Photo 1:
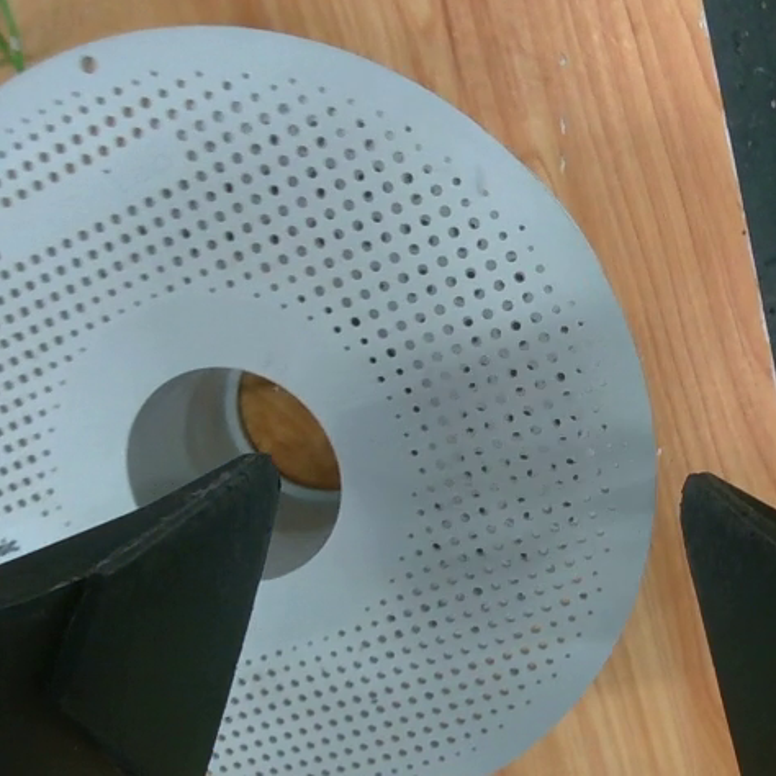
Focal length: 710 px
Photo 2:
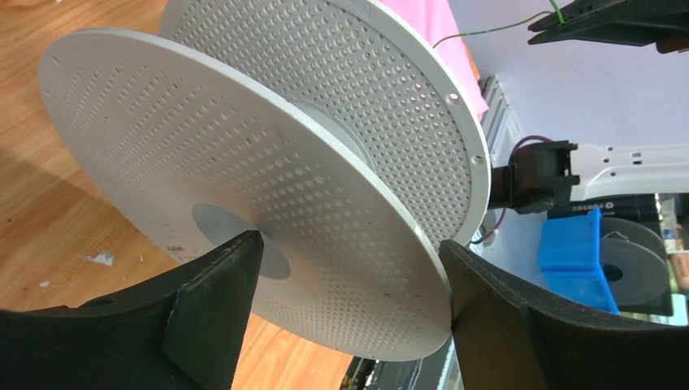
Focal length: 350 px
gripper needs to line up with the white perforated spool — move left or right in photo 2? left
